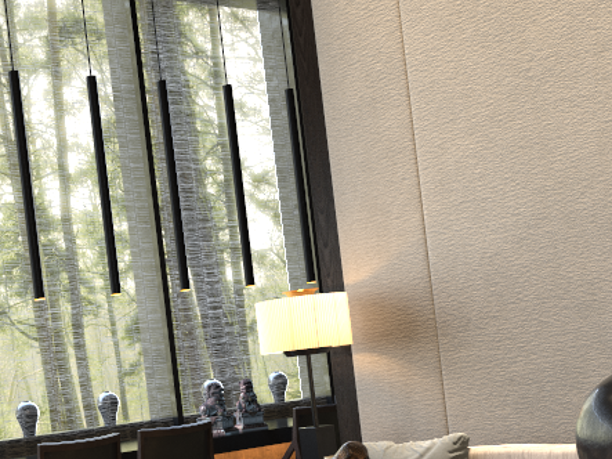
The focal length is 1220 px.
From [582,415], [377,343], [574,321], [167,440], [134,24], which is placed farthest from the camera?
[134,24]

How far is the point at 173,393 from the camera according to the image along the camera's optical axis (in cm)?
856

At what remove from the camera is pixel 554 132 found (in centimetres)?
442

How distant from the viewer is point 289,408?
9314 millimetres

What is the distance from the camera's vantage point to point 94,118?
7.06 meters

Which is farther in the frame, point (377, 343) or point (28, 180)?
point (28, 180)

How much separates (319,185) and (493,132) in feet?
3.03

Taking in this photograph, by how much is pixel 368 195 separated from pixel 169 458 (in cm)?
186

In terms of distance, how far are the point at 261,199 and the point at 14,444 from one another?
284cm

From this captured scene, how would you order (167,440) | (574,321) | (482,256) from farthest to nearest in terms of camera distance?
(167,440), (482,256), (574,321)

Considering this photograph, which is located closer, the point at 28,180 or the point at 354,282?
the point at 354,282

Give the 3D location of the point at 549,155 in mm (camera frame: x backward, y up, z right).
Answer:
(-4437, 249, 841)

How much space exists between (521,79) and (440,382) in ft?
3.85

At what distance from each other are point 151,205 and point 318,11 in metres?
3.68

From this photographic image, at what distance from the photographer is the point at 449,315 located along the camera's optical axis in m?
4.77

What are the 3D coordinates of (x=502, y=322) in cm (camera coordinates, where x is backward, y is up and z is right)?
(-458, -35, 72)

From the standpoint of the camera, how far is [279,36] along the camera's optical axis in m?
9.87

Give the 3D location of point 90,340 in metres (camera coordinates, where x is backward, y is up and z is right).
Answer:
(-8.22, -0.75, -1.46)

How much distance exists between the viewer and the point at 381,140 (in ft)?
16.5

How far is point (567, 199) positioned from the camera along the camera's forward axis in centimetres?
438

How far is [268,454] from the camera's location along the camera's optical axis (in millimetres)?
7479

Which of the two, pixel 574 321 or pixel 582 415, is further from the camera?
pixel 574 321

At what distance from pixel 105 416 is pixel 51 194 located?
5.09 ft
